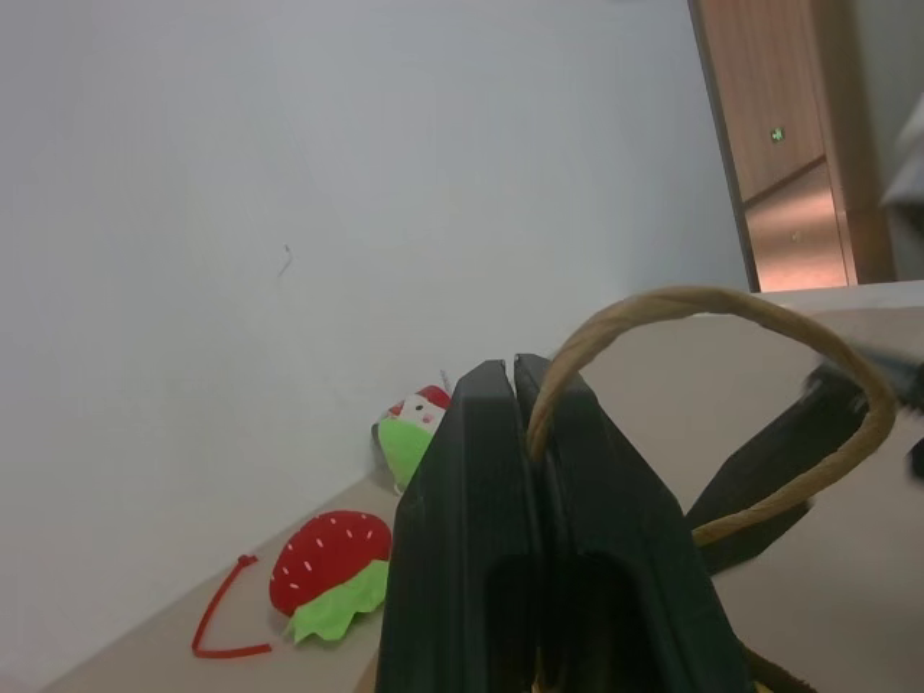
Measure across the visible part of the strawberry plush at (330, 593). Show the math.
Physical size ≈ 9.2 cm
Endpoints: (330, 513), (330, 640)
Size in pixels = 640 - 513 = 127 px
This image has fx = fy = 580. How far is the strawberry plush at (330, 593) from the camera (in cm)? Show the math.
Depth = focal length · physical size / size in pixels = 580 · 9.2 / 127 = 42.0 cm
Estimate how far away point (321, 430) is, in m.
0.59
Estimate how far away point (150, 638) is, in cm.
46.8
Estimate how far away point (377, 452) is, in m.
0.63
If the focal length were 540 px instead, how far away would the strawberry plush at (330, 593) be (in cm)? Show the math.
Depth = focal length · physical size / size in pixels = 540 · 9.2 / 127 = 39.1 cm
